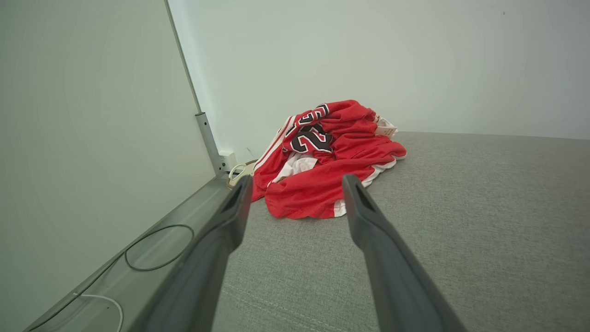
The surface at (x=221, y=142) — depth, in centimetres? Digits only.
104.5
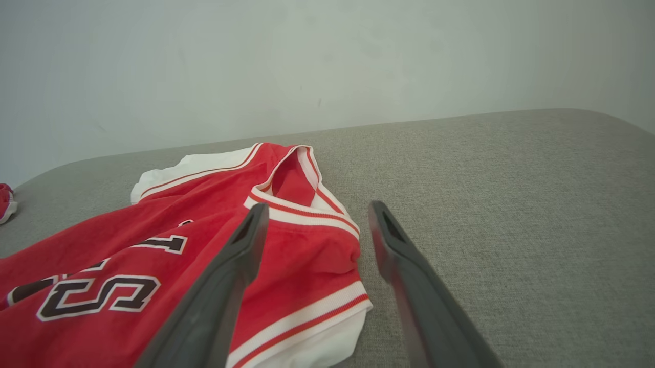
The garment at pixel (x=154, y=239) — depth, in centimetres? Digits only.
17.6
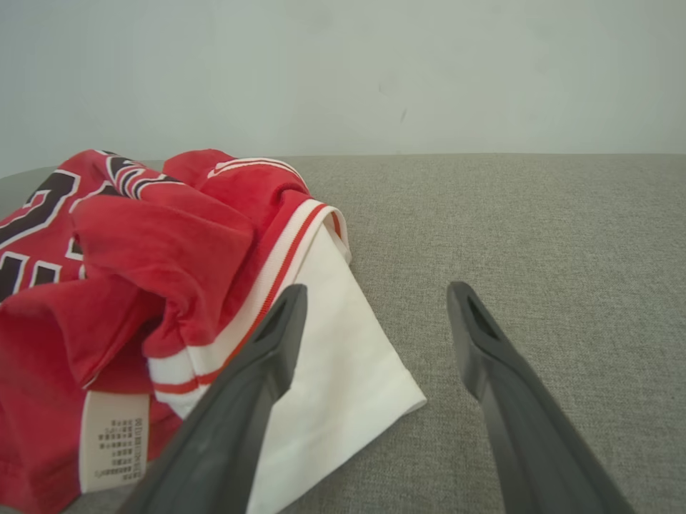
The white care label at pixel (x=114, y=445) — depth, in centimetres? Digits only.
13.4
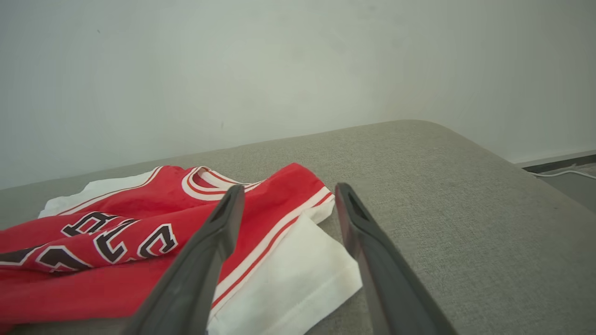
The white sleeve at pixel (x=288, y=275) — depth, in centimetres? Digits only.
16.9
